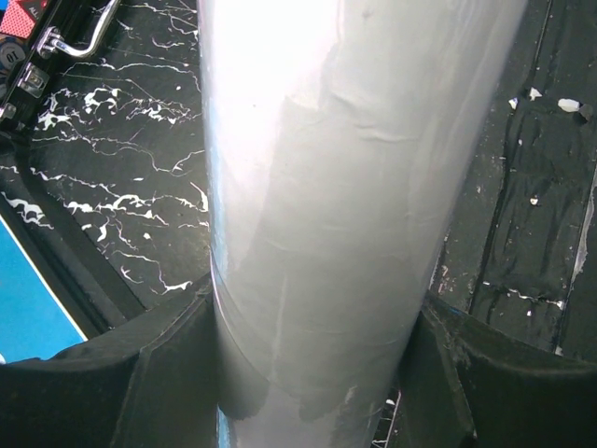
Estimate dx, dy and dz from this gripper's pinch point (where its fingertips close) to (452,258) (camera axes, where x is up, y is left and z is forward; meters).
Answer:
(-0.009, -0.122, 0.176)

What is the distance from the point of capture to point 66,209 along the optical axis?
1.355 ft

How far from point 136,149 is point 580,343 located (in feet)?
1.388

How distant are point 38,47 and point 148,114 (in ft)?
0.442

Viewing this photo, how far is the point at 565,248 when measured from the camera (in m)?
0.305

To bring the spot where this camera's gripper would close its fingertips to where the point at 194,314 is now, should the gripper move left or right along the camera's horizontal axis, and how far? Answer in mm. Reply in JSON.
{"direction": "left", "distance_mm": 30}

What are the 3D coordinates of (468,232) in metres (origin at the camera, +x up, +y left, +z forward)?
(-0.007, -0.141, 0.327)

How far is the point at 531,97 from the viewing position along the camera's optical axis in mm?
342

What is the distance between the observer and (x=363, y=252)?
0.076 metres

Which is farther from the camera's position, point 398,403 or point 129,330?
point 398,403

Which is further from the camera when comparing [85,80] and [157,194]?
[85,80]

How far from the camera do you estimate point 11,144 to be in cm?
43.5

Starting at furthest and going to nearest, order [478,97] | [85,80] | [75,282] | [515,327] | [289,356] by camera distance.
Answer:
[85,80], [75,282], [515,327], [289,356], [478,97]

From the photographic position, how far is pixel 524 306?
0.994 ft

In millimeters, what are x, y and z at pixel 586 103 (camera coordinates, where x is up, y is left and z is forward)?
(102, -242, 328)

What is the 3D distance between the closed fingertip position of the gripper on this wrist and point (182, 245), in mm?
251

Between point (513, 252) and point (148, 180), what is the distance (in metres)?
0.335

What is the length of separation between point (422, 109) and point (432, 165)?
0.011 metres

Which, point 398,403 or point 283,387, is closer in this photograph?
point 283,387

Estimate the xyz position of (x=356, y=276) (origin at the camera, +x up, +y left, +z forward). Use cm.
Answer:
(-1.0, -1.2, 7.9)

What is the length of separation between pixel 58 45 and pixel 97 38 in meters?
0.038

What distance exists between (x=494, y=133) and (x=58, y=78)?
459 mm

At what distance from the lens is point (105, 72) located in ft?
1.463

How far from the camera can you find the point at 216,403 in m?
0.118

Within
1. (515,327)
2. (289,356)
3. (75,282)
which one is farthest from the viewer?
(75,282)

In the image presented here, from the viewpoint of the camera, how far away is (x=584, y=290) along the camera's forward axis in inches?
11.54

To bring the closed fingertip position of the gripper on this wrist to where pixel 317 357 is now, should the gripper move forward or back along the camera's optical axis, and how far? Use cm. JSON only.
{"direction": "back", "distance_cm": 6.0}
